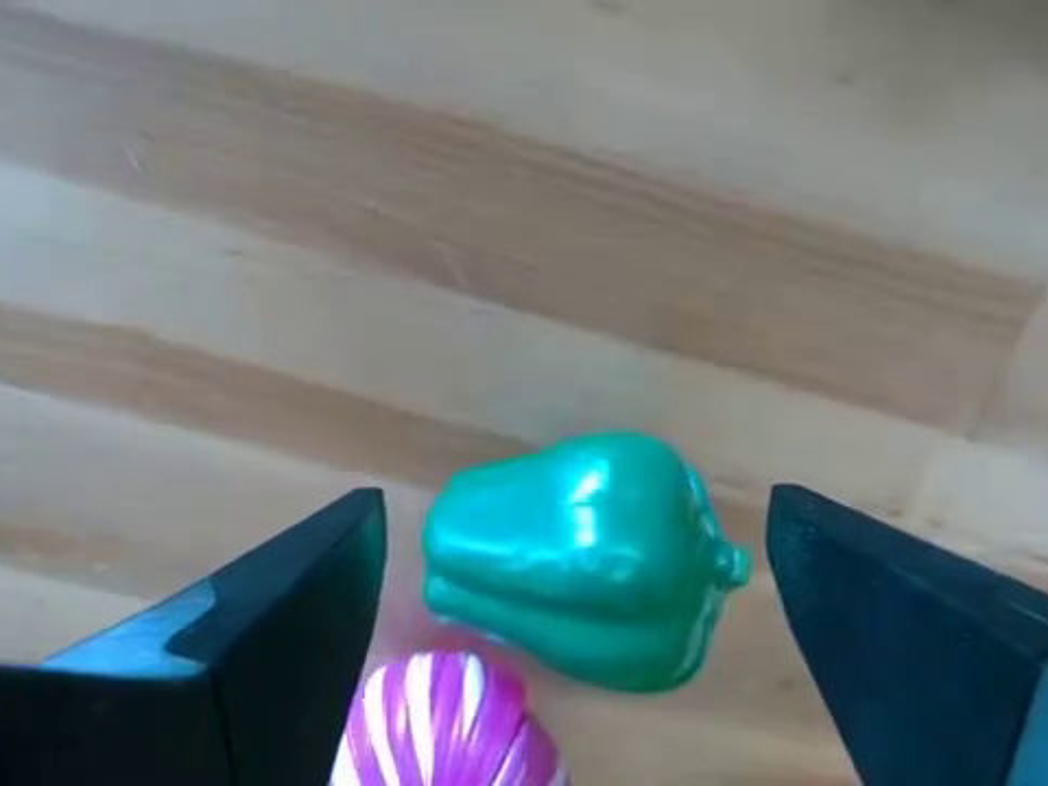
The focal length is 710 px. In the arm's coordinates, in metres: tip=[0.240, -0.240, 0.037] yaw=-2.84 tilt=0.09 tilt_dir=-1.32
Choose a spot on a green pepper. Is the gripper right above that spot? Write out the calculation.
Green pepper: pixel (581, 557)
Where the gripper would land: (579, 517)
Gap right in the picture ≈ 0.000 m
Gap up in the picture ≈ -0.004 m
Picture right, in the arm's axes = (cos(yaw), sin(yaw)) = (cos(-2.84), sin(-2.84)) = (-0.955, -0.297)
Picture up, in the arm's axes = (-sin(yaw), cos(yaw)) = (0.297, -0.955)
Move = gap right * picture right + gap up * picture up = 0.000 * (-0.955, -0.297) + (-0.004) * (0.297, -0.955) = (-0.001, 0.004) m
Goal = tip + move = (0.240, -0.240) + (-0.001, 0.004) = (0.239, -0.236) m
Distance to move = sqrt((-0.001)^2 + 0.004^2) = 0.004 m
Lined up (within 0.02 m)? 0.004 < 0.02, so yes
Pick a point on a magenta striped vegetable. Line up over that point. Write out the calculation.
Magenta striped vegetable: pixel (444, 723)
Where the gripper would land: (579, 517)
Gap right in the picture ≈ -0.023 m
Gap up in the picture ≈ -0.047 m
Picture right, in the arm's axes = (cos(yaw), sin(yaw)) = (cos(-2.84), sin(-2.84)) = (-0.955, -0.297)
Picture up, in the arm's axes = (-sin(yaw), cos(yaw)) = (0.297, -0.955)
Move = gap right * picture right + gap up * picture up = -0.023 * (-0.955, -0.297) + (-0.047) * (0.297, -0.955) = (0.008, 0.052) m
Goal = tip + move = (0.240, -0.240) + (0.008, 0.052) = (0.248, -0.188) m
Distance to move = sqrt(0.008^2 + 0.052^2) = 0.053 m
Already lined up (within 0.02 m)? 0.053 >= 0.02, so no
